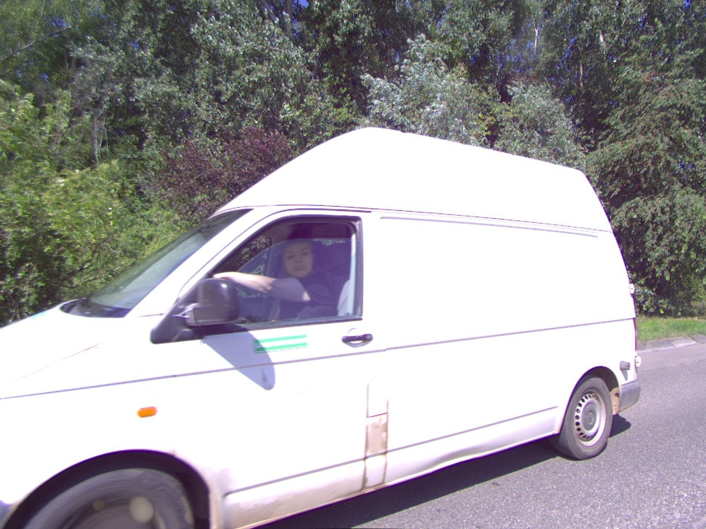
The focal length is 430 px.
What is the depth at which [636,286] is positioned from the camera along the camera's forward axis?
402cm

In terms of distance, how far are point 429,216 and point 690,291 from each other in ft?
59.5

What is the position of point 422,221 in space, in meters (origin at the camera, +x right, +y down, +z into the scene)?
(0.45, -0.27, 2.83)

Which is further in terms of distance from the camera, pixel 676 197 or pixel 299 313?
pixel 676 197

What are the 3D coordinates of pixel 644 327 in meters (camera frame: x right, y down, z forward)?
(2.68, 0.56, 3.96)

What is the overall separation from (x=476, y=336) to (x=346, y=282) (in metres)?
1.04

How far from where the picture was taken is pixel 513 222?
3280 mm

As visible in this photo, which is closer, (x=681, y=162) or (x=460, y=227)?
(x=460, y=227)

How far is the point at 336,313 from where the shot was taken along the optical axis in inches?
89.7

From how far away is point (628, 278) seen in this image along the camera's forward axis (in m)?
3.97

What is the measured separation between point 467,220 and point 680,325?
10113 millimetres

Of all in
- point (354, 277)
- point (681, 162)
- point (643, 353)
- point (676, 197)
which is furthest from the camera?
point (681, 162)

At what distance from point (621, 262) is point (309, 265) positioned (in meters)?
3.09

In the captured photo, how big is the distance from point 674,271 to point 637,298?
1382 centimetres

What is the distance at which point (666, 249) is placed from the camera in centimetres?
1450

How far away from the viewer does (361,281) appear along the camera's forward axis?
253 centimetres

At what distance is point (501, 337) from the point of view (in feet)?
9.75

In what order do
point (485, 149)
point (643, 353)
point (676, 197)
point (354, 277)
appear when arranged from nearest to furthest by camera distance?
point (354, 277) → point (485, 149) → point (643, 353) → point (676, 197)

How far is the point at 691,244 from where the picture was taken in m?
14.1

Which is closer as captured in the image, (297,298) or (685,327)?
(297,298)

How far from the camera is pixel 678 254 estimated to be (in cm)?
1409

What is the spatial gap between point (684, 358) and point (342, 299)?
7754mm

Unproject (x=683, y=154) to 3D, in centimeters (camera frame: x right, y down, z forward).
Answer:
(1223, -394, 1596)
